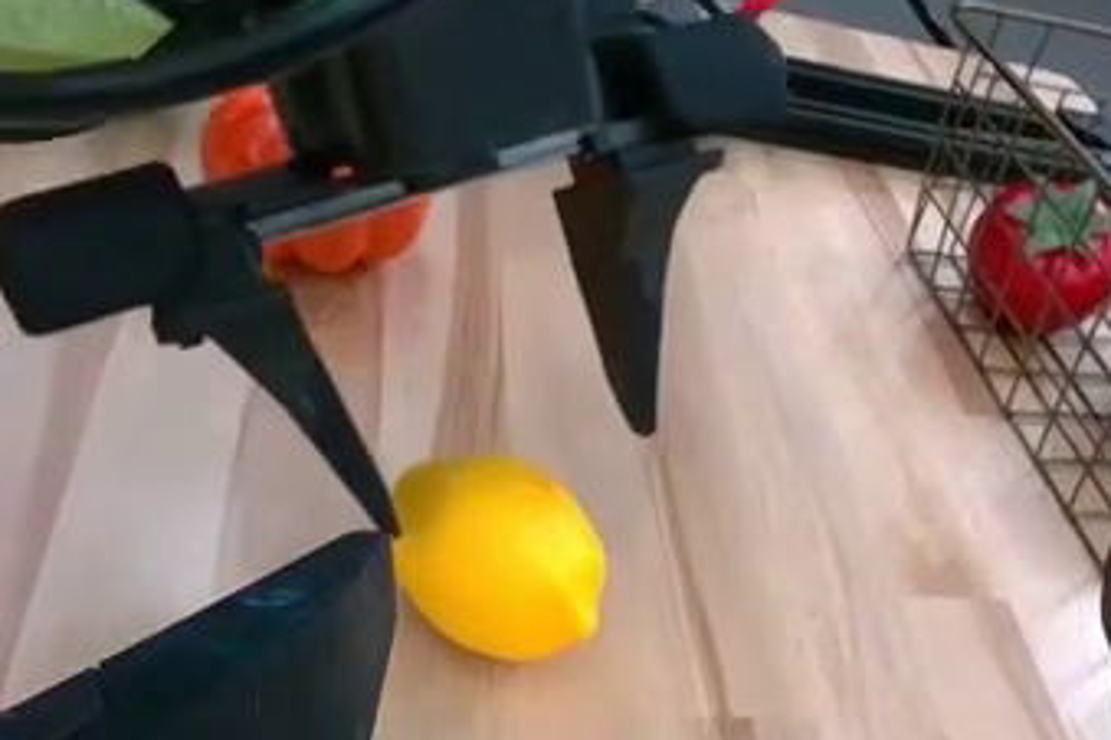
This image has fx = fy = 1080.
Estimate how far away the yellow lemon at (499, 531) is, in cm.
29.3
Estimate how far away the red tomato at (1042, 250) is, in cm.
48.6
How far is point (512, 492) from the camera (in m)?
0.29
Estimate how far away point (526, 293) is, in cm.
43.0
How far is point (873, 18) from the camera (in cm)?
305.7
